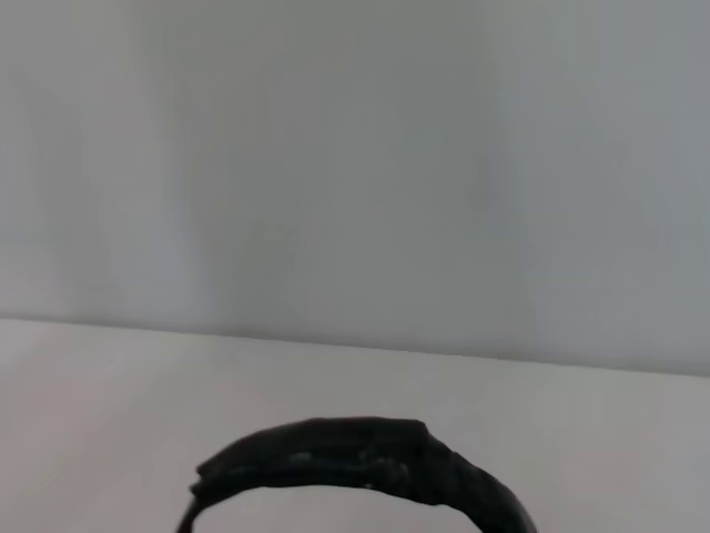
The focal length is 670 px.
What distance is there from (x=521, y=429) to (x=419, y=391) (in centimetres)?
7.9

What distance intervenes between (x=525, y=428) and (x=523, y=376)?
0.056 meters

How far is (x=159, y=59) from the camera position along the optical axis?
497mm

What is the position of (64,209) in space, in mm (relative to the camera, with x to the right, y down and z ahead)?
(-270, -53, 614)

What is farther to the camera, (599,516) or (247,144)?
(247,144)

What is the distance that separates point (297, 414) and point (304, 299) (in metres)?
0.113

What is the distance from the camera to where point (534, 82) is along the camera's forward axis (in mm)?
395

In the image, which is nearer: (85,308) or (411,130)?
(411,130)

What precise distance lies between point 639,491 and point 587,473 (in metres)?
0.027

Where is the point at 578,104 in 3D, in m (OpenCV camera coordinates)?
(0.124, -0.094, 0.390)

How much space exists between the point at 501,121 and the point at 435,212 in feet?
0.256

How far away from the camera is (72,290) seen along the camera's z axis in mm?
663

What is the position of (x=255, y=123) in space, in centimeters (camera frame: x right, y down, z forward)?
(-7.7, -10.4, 48.7)

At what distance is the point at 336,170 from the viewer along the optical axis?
476 mm

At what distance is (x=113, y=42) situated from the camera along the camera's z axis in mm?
507

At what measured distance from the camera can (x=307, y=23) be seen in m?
0.436

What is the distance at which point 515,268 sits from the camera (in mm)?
454

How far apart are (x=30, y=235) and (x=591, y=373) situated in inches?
20.59

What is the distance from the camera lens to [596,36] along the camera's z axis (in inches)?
14.58

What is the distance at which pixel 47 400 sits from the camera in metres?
0.537
